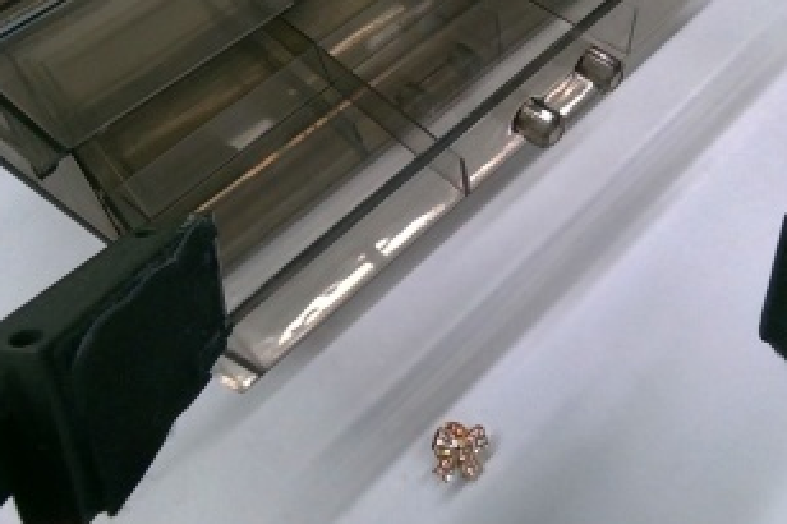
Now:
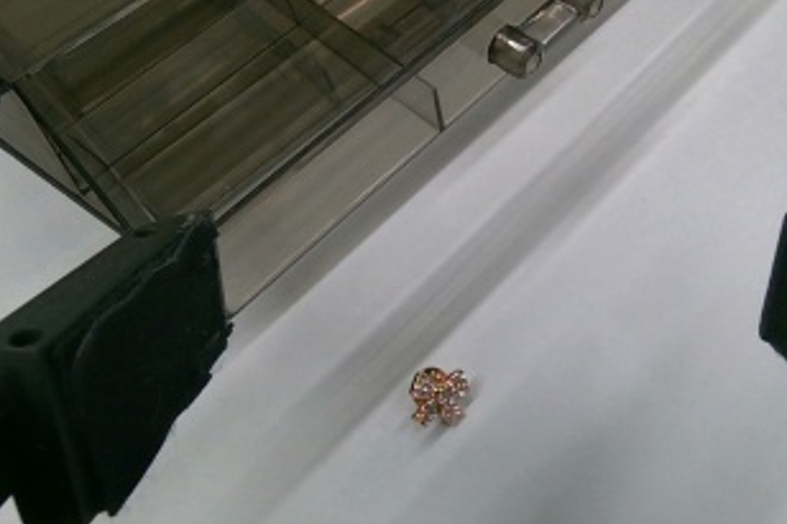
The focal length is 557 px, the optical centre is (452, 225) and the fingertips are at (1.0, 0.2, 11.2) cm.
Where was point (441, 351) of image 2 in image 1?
[462, 405]
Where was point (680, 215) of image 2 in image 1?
[696, 277]
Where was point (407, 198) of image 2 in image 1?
[431, 250]
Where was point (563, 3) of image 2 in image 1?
[585, 77]
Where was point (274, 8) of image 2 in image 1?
[311, 70]
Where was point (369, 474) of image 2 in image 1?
out of view
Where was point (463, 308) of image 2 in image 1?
[484, 362]
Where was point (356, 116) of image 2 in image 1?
[393, 186]
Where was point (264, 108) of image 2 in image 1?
[299, 159]
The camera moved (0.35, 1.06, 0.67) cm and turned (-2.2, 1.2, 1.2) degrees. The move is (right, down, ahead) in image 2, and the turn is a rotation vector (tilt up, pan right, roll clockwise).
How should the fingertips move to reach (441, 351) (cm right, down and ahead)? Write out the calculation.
Match in image 1: (462, 405)
Lens distortion: small
Without the rotation = (462, 405) rotated by (2.2, -1.2, -1.2) degrees = (454, 381)
Shift in y = 381 - 351 = 30 px
Pixels from centre = 381 - 225 = 156 px
Depth = (focal length * move down - pixels from centre * move ahead) / shift = (557 * 1.06 - 156 * 0.67) / 30 = (590.42 - 104.52) / 30 = 485.9 / 30 = 16.2 cm
Right of the camera = (x - centre x) * depth / focal length = (441 - 452) * 16.2 / 557 = -0.3 cm
Down from the camera = (y - centre y) * depth / focal length = (351 - 225) * 16.2 / 557 = 3.7 cm
Offset = (right, down, depth) - fingertips = (-0.3, 3.7, 16.2) - (1.0, 0.2, 11.2) = (-1.3, 3.5, 5.0) cm
Between the fingers? no
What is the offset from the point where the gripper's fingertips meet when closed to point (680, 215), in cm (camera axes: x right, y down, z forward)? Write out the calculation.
Match in image 1: (696, 277)
Lens distortion: small
Without the rotation = (696, 277) rotated by (2.2, -1.2, -1.2) degrees = (682, 250)
Shift in y = 250 - 215 = 35 px
Pixels from centre = 250 - 225 = 25 px
Depth = (focal length * move down - pixels from centre * move ahead) / shift = (557 * 1.06 - 25 * 0.67) / 35 = (590.42 - 16.75) / 35 = 573.67 / 35 = 16.4 cm
Right of the camera = (x - centre x) * depth / focal length = (680 - 452) * 16.4 / 557 = 6.7 cm
Down from the camera = (y - centre y) * depth / focal length = (215 - 225) * 16.4 / 557 = -0.3 cm
Offset = (right, down, depth) - fingertips = (6.7, -0.3, 16.4) - (1.0, 0.2, 11.2) = (5.7, -0.5, 5.2) cm
Between the fingers? no
